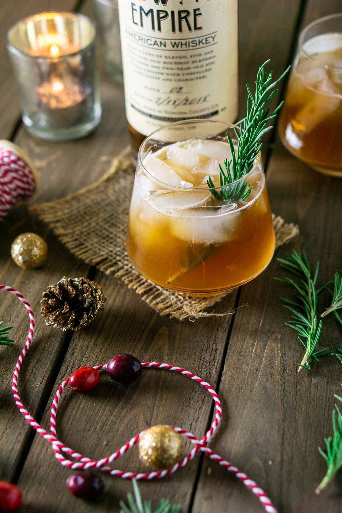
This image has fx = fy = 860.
<question>Okay, and how long is the ice cube near (205, 226)? (in cm) A rough figure will do. Digits only.</question>
<answer>4</answer>
<question>Camera-wise, the ice cube near (205, 226) or the lit candle near (57, 74), which is closer?</question>
<answer>ice cube</answer>
<question>How long is the lit candle near (57, 74) please? (in cm) A rough figure will do. Digits only.</question>
<answer>10</answer>
<question>Looking at this photo, what's the depth of the gold glitter pinecone near (72, 303)? (in cm) A rough figure will do. Digits only.</question>
<answer>52</answer>
